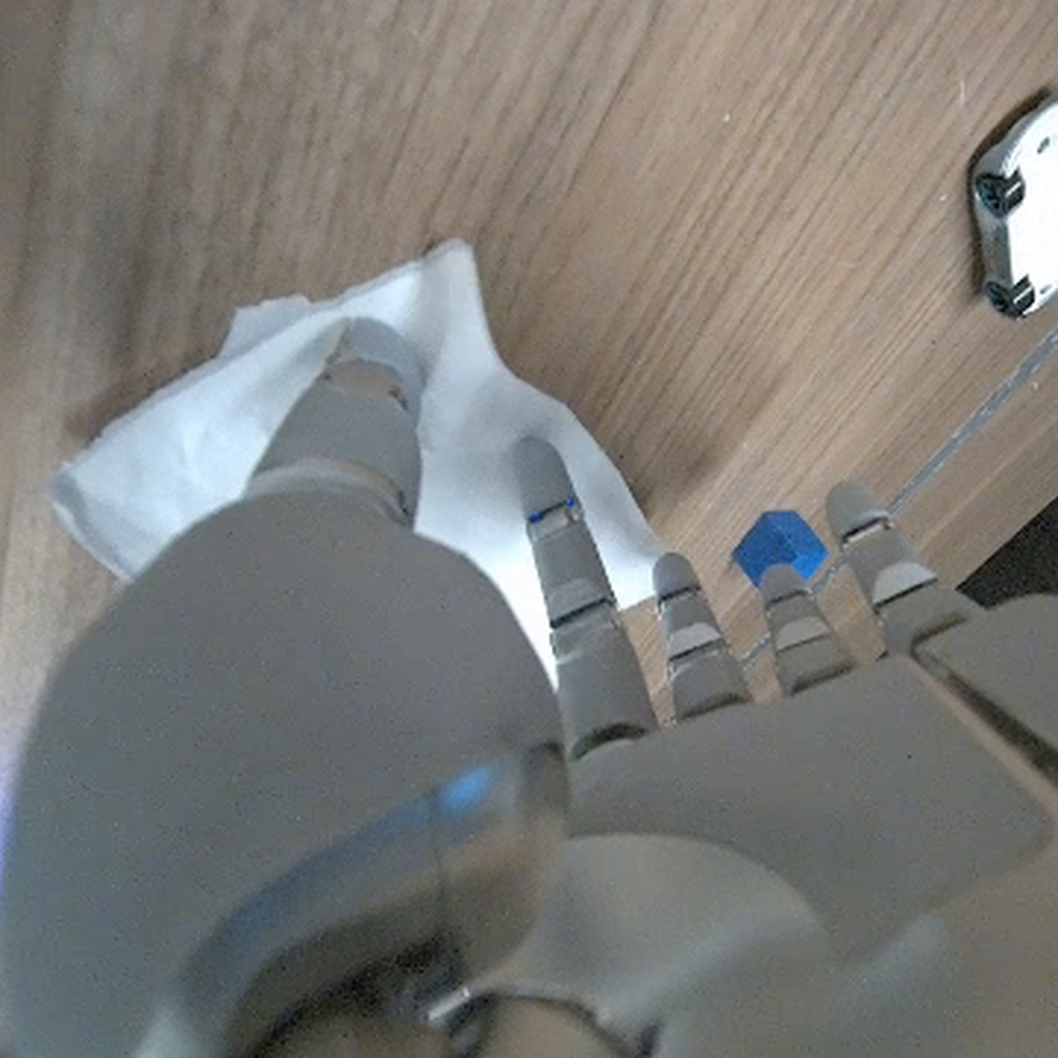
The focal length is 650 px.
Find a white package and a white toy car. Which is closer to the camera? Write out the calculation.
White package: at (230, 442), depth ~ 11.5 cm
White toy car: at (1035, 195), depth ~ 17.2 cm
Compare the depths: 11.5 < 17.2
Closer to the camera: white package
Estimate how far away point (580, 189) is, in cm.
11.9
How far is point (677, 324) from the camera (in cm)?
15.2
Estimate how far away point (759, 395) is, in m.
0.186
